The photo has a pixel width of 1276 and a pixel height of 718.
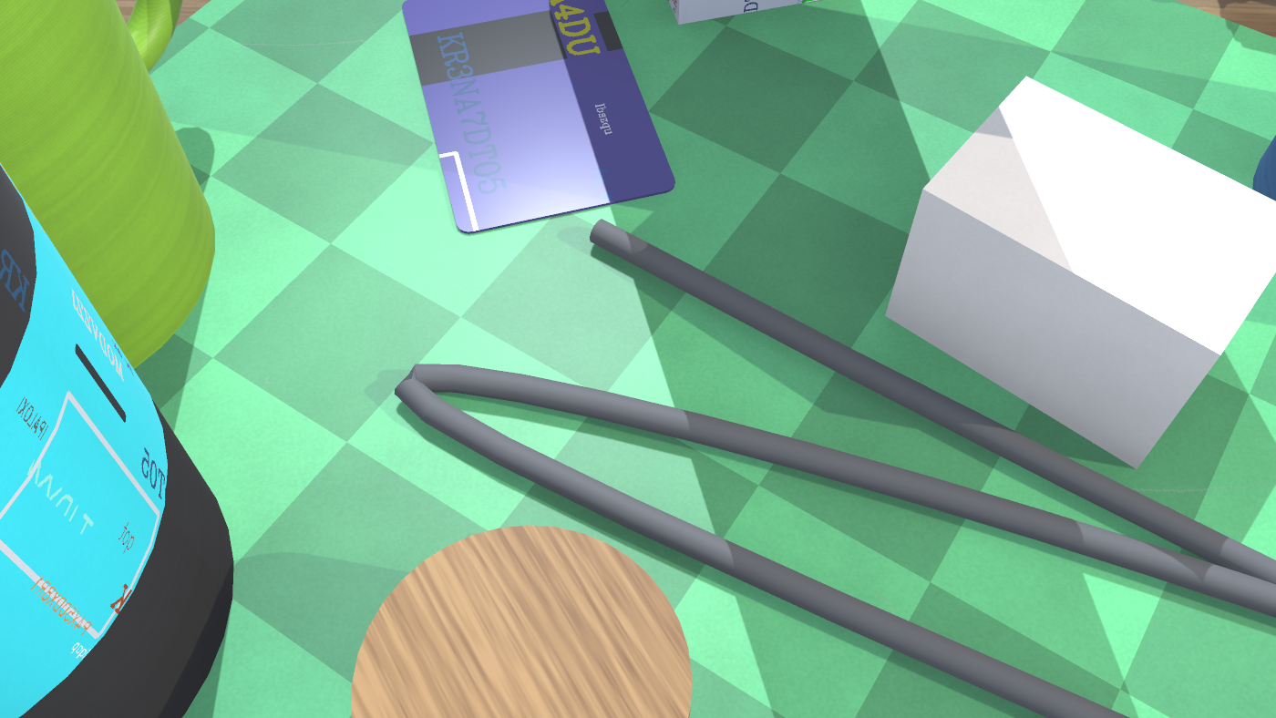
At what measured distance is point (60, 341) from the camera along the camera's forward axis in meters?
0.162

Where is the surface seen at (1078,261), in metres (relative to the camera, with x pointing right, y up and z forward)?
(0.083, 0.018, 0.222)

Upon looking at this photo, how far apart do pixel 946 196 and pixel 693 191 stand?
0.074 meters

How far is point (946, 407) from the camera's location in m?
0.247

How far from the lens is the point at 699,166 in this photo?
0.293 m

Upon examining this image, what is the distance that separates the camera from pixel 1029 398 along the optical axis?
254 millimetres

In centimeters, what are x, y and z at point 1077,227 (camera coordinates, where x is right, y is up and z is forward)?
(8.4, 2.5, 22.7)

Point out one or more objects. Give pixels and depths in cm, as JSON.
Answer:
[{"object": "block", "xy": [1084, 267], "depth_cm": 22.2}]

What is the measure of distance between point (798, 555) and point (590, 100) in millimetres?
133

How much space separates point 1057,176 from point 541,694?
14.1 centimetres

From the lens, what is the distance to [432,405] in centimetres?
24.7

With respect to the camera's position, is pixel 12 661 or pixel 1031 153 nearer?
pixel 12 661

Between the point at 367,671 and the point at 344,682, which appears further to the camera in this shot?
the point at 344,682

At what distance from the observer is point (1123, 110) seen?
0.304 metres

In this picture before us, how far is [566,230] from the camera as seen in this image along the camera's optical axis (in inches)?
11.08

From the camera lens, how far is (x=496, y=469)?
0.807ft

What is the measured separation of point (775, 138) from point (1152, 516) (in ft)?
0.416

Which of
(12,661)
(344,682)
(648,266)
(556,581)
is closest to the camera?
(12,661)
